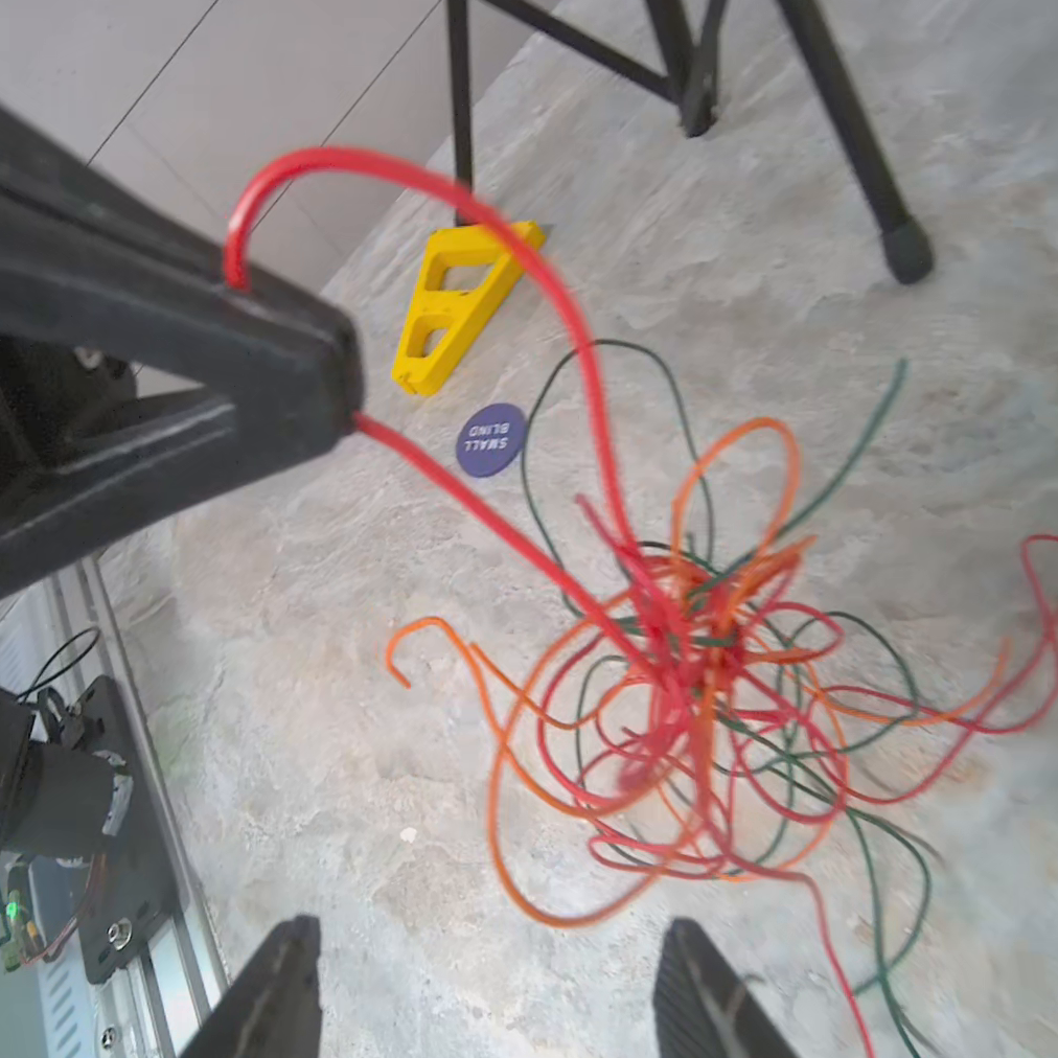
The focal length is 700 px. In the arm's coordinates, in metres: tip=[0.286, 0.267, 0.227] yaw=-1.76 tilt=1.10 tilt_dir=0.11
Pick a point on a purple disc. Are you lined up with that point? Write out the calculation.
Purple disc: pixel (493, 435)
Going straight down, the gripper lands at: (783, 993)
Gap right in the picture ~ -0.111 m
Gap up in the picture ~ 0.282 m
Picture right, in the arm's axes = (cos(yaw), sin(yaw)) = (cos(-1.76), sin(-1.76)) = (-0.188, -0.982)
Picture up, in the arm's axes = (-sin(yaw), cos(yaw)) = (0.982, -0.188)
Move = gap right * picture right + gap up * picture up = -0.111 * (-0.188, -0.982) + 0.282 * (0.982, -0.188) = (0.298, 0.056) m
Target = tip + move = (0.286, 0.267) + (0.298, 0.056) = (0.584, 0.323) m
Distance to move = sqrt(0.298**2 + 0.056**2) = 0.303 m
Lined up (within 0.02 m)? 0.303 >= 0.02, so no
